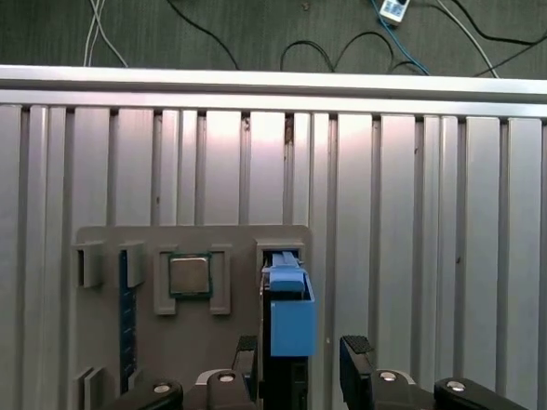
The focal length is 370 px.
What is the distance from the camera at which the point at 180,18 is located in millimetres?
1191

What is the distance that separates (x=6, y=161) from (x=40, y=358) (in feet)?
0.59

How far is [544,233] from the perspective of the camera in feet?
1.11

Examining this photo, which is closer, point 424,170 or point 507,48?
point 424,170

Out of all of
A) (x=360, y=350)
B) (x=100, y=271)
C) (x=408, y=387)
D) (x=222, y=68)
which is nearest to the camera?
(x=408, y=387)

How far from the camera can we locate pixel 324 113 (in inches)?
13.32

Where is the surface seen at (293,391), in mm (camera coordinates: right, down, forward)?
(10, 91, 176)

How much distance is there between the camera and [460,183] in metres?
0.34

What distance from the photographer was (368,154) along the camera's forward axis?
33.9 centimetres

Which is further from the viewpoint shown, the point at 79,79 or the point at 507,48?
the point at 507,48

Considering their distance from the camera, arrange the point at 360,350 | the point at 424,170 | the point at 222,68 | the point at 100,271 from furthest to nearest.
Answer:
the point at 222,68 → the point at 424,170 → the point at 100,271 → the point at 360,350

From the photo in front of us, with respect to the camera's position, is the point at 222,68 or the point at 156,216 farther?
the point at 222,68

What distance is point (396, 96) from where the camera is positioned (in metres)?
0.34

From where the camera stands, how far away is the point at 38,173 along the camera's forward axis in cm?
33.5

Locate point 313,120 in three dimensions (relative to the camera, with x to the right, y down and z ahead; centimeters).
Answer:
(3.7, -7.7, 33.9)

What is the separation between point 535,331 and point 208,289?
11.88 inches

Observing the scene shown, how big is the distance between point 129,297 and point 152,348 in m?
0.05

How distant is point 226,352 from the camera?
323mm

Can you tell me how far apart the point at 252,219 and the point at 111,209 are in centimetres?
13.0

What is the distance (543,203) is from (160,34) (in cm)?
118.3

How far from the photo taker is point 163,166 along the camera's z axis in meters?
0.34

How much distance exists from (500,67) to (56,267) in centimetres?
137.3

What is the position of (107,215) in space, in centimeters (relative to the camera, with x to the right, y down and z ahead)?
(-15.1, 0.9, 33.5)
